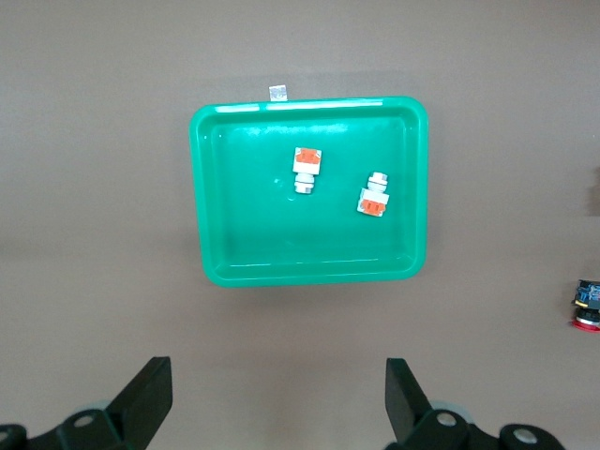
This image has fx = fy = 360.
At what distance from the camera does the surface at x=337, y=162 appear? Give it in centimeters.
about 54.2cm
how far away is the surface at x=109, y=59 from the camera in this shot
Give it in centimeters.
about 50.9cm
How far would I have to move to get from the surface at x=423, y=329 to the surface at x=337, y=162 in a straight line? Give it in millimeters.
about 307mm
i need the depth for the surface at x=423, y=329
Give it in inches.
about 23.4in
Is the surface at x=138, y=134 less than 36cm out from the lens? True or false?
false
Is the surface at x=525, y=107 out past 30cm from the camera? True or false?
true
